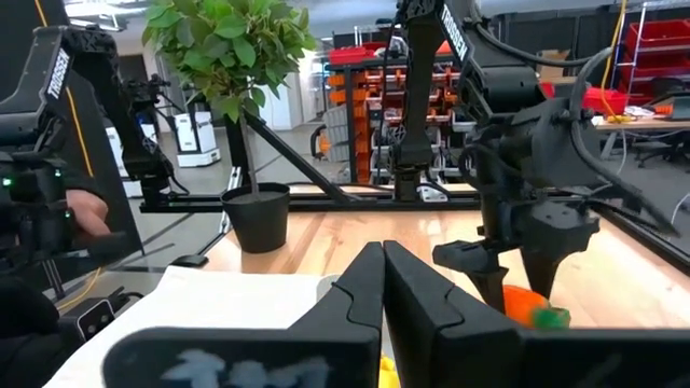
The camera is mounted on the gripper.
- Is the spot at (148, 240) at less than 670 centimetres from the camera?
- yes
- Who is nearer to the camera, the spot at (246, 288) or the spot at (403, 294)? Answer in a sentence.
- The spot at (403, 294) is closer.
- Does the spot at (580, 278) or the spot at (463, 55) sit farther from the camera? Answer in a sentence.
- I think the spot at (580, 278).
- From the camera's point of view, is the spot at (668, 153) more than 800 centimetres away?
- no
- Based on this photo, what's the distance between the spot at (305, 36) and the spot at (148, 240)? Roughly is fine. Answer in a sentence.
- That's roughly 297 centimetres.
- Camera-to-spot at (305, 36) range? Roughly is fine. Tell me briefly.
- Maybe 55 centimetres.
